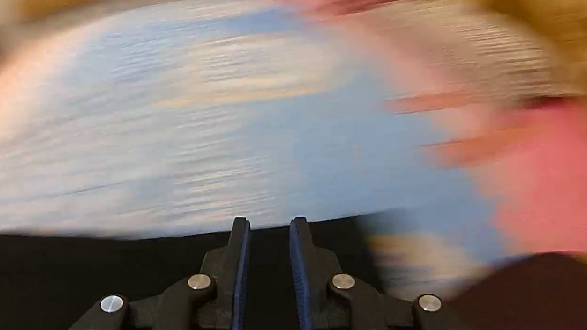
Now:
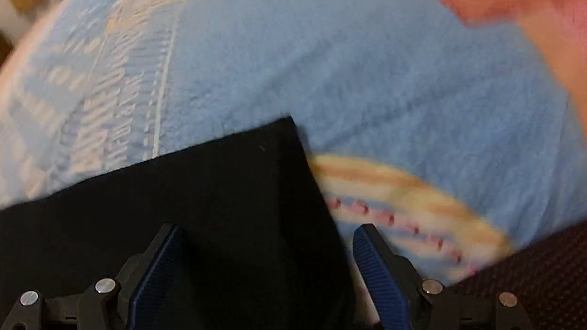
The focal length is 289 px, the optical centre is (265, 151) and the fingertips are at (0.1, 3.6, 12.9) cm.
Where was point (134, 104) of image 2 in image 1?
[242, 184]
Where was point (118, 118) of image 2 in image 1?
[231, 191]
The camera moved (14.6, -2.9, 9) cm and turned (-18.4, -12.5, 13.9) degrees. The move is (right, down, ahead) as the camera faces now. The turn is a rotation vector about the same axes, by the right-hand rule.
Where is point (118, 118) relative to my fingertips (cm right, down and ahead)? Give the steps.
Same point in image 1: (231, 191)
Lens distortion: too large to triangulate
Depth ≈ 20.8 cm
Right of the camera ≈ -11.7 cm
Down from the camera ≈ -2.6 cm
Offset = (right, down, depth) − fingertips = (-11.7, -2.6, 20.8) − (0.1, 3.6, 12.9) = (-11.8, -6.2, 7.9) cm
Would the fingertips close on that exact spot? no
